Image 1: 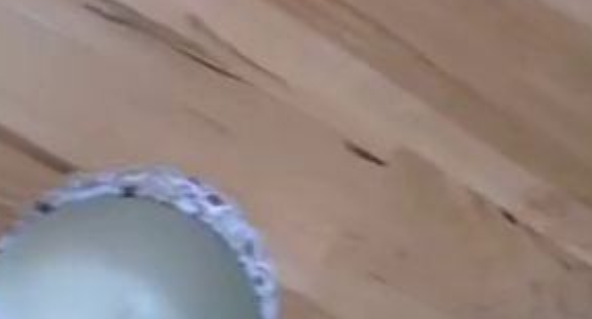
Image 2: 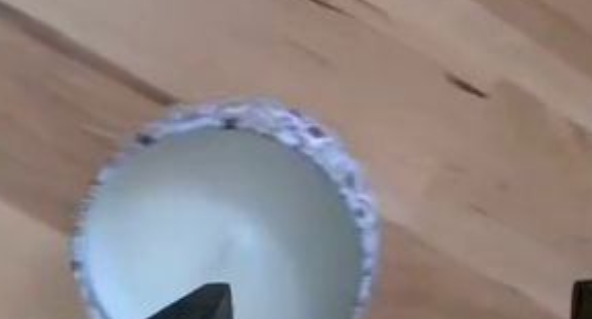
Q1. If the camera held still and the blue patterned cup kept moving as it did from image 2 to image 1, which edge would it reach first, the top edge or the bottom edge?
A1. the bottom edge

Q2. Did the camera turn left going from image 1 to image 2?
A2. yes

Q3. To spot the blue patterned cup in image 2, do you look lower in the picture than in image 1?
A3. no

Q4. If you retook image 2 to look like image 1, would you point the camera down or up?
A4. up

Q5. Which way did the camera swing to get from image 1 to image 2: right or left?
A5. left

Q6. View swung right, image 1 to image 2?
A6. no

